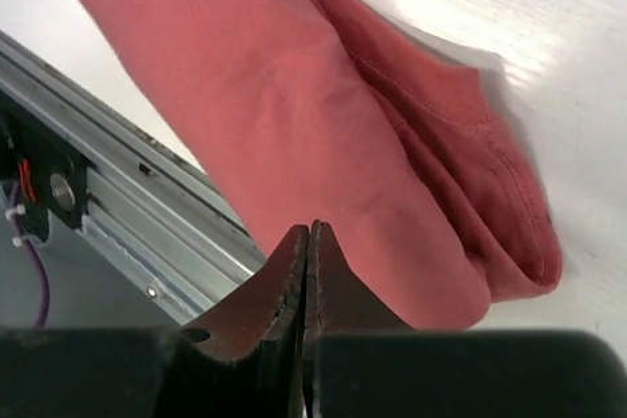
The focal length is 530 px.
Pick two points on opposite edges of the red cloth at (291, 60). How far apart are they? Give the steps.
Physical size: about 9.0 cm
Endpoints: (185, 141), (366, 5)
Size in pixels = sqrt((366 - 185)^2 + (141 - 5)^2) = 226 px
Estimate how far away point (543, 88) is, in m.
0.169
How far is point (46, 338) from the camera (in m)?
0.034
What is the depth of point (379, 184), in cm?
18.3
